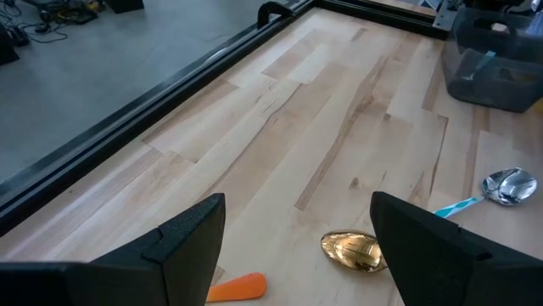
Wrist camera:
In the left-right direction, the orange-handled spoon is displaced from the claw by 4 cm left.
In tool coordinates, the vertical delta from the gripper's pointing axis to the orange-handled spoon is 14 cm down.
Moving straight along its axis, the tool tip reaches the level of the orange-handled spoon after 10 cm.
